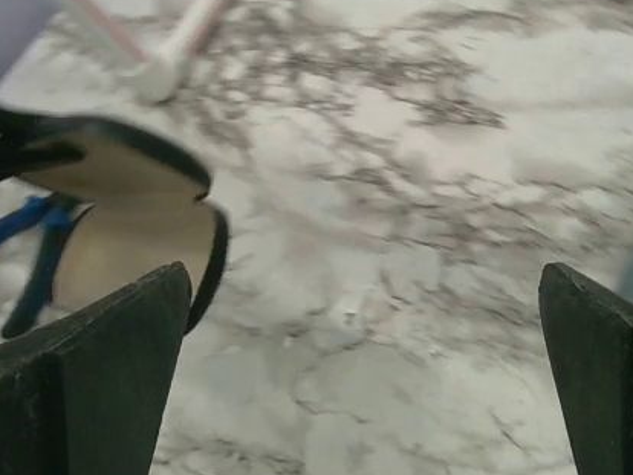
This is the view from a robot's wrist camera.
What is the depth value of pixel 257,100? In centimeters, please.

Roughly 51.6 cm from the viewpoint.

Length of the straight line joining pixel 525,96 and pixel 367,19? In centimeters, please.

Somewhere around 16.6 cm.

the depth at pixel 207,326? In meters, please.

I'd estimate 0.444 m.

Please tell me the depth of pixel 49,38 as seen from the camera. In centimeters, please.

Depth: 68.5 cm.

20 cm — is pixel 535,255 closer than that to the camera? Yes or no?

No

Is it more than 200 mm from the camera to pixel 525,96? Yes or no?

Yes

